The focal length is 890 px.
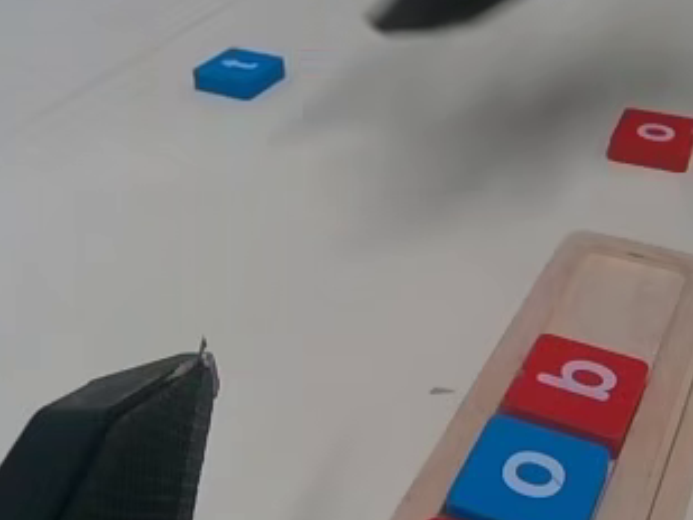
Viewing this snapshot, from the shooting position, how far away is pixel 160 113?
384 mm

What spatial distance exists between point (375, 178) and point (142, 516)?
0.25 m

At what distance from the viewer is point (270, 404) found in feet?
0.76

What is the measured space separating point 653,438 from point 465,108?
0.20 m

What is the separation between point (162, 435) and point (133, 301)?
19.0cm

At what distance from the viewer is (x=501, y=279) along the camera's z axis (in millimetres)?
272

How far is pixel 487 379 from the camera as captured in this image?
229 mm

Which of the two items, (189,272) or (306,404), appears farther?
(189,272)

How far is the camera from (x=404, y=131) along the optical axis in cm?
35.6

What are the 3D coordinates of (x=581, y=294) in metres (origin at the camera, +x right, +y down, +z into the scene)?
(0.070, 0.010, 0.256)

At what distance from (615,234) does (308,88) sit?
16.4cm

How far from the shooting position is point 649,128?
342 millimetres

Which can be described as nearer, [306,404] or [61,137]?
[306,404]

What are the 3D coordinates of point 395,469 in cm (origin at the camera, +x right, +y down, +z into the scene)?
(1.2, 5.1, 21.1)

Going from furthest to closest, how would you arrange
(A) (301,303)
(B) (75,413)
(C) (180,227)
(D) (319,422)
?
(C) (180,227), (A) (301,303), (D) (319,422), (B) (75,413)

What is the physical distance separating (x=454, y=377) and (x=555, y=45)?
24.1cm

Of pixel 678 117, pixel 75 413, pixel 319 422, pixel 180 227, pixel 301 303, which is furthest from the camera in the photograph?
pixel 678 117

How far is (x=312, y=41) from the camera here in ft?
1.45

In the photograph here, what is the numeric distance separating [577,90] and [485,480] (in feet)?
0.77

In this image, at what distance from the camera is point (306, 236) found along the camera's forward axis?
0.30m

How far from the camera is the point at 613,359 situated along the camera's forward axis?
0.22 m

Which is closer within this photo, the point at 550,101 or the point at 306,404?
the point at 306,404

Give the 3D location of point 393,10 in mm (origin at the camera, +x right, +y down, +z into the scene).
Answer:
(14, -71, 256)
